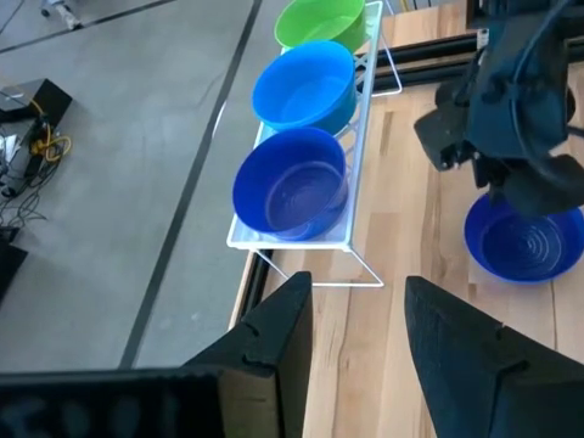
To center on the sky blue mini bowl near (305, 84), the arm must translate left.
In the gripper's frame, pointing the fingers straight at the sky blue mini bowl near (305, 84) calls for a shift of 3.7 centimeters left and 5.0 centimeters up.
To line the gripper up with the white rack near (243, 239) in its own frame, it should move 9.7 centimeters left and 10.0 centimeters down.
